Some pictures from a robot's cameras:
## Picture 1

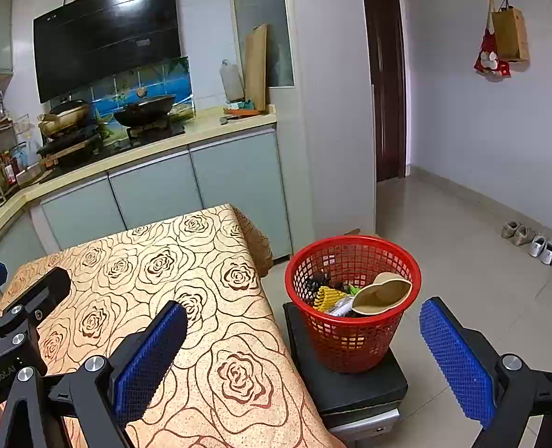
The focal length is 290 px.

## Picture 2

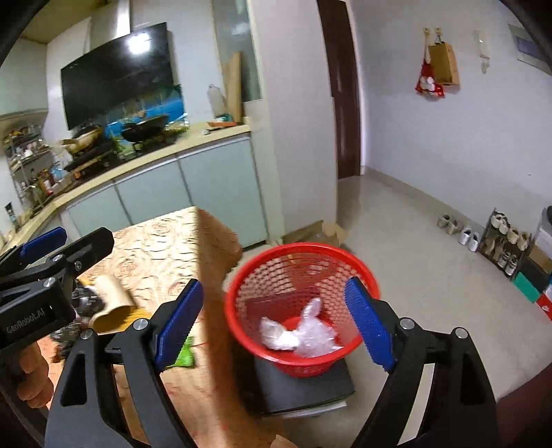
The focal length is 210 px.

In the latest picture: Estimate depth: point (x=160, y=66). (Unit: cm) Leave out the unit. 92.6
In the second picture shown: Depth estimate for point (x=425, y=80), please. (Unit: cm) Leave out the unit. 97.8
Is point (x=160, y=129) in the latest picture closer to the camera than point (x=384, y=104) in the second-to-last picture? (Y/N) Y
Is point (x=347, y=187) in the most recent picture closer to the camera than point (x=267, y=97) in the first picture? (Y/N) N
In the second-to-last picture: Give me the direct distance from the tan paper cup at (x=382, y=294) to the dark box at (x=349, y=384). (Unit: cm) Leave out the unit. 17.7
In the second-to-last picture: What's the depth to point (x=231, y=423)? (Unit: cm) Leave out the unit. 23.6
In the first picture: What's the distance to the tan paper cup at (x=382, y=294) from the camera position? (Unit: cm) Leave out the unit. 40.2
